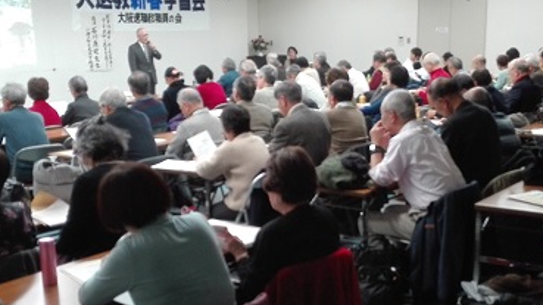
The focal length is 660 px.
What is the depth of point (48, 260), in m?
2.446
